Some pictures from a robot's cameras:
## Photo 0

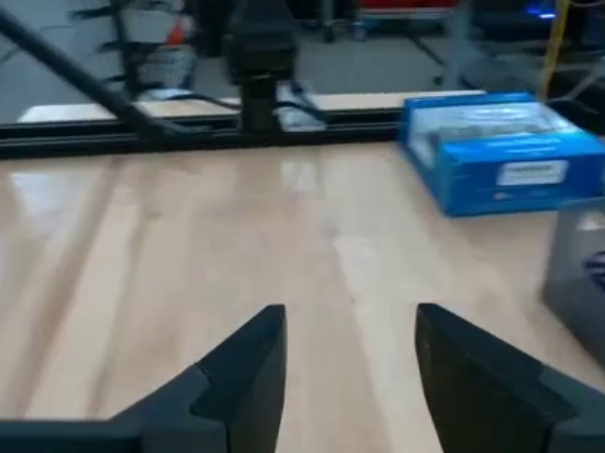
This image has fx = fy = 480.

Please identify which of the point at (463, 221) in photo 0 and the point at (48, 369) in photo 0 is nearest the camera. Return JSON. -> {"estimate": "point at (48, 369) in photo 0"}
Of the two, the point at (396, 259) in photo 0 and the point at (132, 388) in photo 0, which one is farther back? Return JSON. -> {"estimate": "point at (396, 259) in photo 0"}
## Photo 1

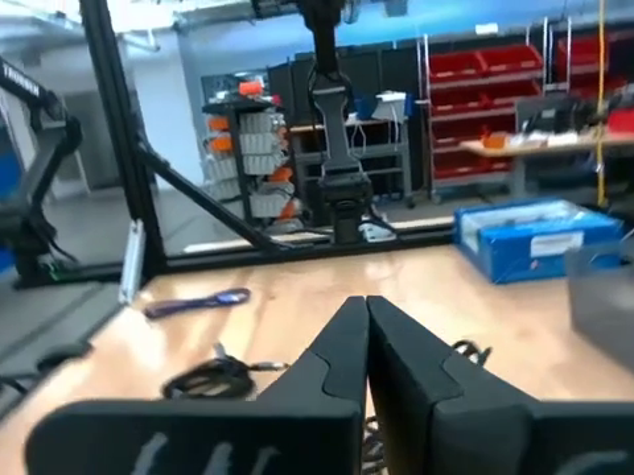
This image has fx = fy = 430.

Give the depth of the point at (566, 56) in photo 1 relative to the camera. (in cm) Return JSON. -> {"estimate_cm": 354.1}
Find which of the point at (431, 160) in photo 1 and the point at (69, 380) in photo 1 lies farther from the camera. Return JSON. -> {"estimate": "point at (431, 160) in photo 1"}
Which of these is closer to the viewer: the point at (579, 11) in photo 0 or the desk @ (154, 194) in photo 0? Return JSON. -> {"estimate": "desk @ (154, 194) in photo 0"}
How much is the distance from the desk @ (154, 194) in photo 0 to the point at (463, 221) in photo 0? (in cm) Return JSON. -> {"estimate_cm": 33.8}
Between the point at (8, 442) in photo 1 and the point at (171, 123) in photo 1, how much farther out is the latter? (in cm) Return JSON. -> {"estimate_cm": 434.0}
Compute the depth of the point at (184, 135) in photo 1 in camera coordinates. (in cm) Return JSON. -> {"estimate_cm": 476.4}
